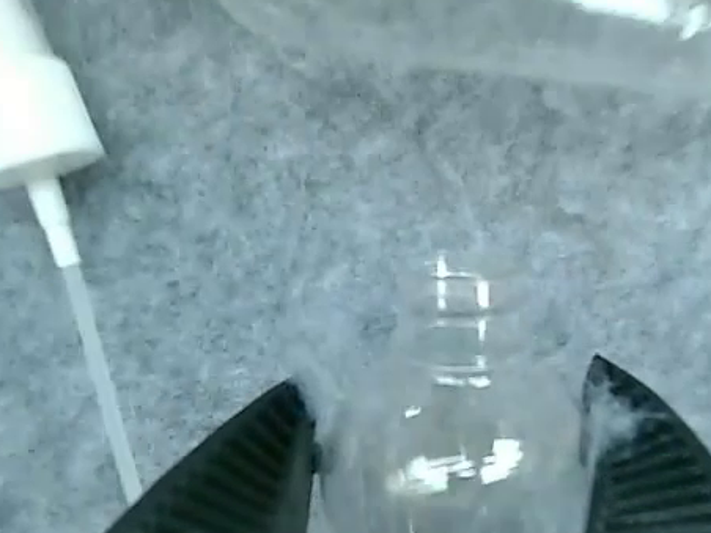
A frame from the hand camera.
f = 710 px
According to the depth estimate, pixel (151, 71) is 0.13m from the camera.
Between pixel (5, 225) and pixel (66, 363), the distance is 0.03m.
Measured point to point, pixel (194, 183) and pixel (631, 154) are 0.08m apart.
